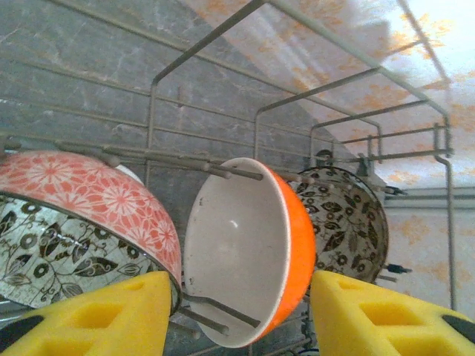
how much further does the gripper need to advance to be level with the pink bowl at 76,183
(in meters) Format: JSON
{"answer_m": 0.028}
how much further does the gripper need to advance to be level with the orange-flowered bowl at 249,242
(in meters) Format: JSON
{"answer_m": 0.105}
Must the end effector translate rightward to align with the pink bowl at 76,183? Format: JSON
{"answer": false}
